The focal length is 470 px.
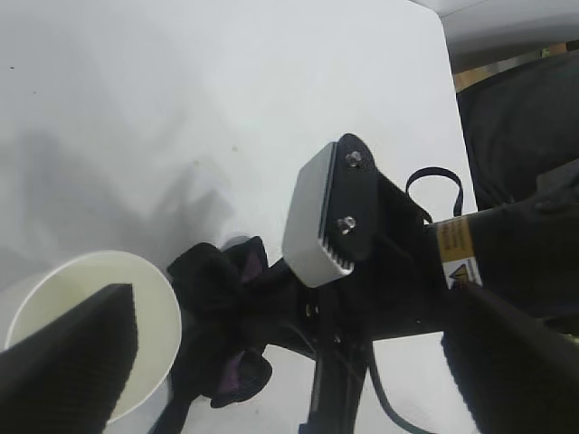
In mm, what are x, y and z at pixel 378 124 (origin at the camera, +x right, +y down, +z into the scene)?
(102, -90, 522)

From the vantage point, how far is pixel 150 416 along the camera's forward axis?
0.918ft

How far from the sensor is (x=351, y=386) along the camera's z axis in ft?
0.628

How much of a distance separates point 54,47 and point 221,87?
0.122m

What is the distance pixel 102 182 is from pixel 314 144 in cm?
21.4

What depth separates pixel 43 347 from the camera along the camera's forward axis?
81 mm

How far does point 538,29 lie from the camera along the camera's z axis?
842 millimetres

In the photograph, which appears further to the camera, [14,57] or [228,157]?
[228,157]

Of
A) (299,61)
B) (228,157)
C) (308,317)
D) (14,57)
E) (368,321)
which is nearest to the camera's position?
(368,321)

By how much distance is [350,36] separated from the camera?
1.648ft

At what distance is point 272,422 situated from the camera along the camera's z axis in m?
0.352

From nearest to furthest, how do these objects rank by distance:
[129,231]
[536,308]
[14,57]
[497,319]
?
[497,319] < [536,308] < [14,57] < [129,231]

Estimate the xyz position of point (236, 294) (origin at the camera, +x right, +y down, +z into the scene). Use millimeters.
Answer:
(-33, 56, 269)

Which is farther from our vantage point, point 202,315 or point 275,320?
point 202,315

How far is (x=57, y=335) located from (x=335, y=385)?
0.426 feet

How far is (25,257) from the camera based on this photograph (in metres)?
0.240

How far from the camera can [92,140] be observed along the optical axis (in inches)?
10.79

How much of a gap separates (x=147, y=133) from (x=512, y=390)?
0.882ft

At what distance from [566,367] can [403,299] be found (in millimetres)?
119

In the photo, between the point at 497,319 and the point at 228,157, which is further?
the point at 228,157

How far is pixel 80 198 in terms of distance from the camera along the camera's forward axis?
0.868ft

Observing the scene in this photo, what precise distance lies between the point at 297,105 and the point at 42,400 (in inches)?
14.49

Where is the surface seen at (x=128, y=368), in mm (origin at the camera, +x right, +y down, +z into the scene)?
(-41, 42, 113)
